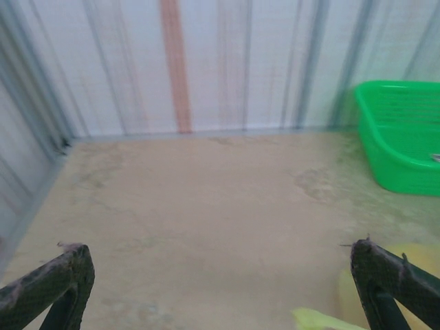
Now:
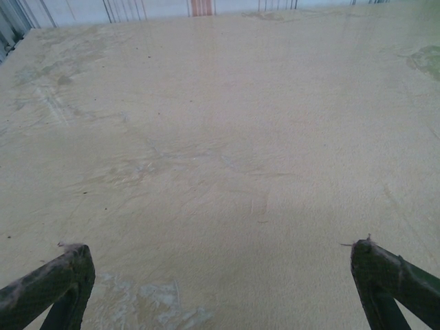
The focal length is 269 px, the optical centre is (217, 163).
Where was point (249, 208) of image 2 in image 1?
[194, 267]
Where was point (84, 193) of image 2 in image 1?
[111, 256]
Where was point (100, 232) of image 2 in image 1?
[121, 278]
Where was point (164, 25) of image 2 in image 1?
[160, 144]
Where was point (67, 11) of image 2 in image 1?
[98, 129]
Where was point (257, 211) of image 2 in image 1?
[198, 269]
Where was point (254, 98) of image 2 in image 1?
[206, 202]
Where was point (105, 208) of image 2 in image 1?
[124, 266]
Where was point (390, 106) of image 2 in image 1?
[277, 210]
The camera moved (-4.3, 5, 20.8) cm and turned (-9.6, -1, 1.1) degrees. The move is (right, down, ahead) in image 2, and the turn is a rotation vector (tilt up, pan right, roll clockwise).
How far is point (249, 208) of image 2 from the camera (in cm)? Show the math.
In image 1: (194, 267)
Lens distortion: small
Corrected for the turn = (194, 267) rotated by (9.6, 1, -1.1) degrees = (201, 218)
Disparity in x = 201 - 249 = -48 px
Pixels from centre = 201 - 217 = -16 px
Depth = (focal length * move right - pixels from centre * move ahead) / disparity = (269 * (-4.3) - (-16) * 20.8) / (-48) = (-1156.7 - (-332.8)) / (-48) = -823.9 / (-48) = 17.2 cm
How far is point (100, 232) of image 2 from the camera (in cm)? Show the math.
In image 1: (121, 278)
Lens distortion: small
Corrected for the turn = (121, 278) rotated by (9.6, 1, -1.1) degrees = (133, 229)
Disparity in x = 133 - 100 = 33 px
Pixels from centre = 133 - 217 = -84 px
Depth = (focal length * move right - pixels from centre * move ahead) / disparity = (269 * (-4.3) - (-84) * 20.8) / 33 = (-1156.7 - (-1747.2)) / 33 = 590.5 / 33 = 17.9 cm
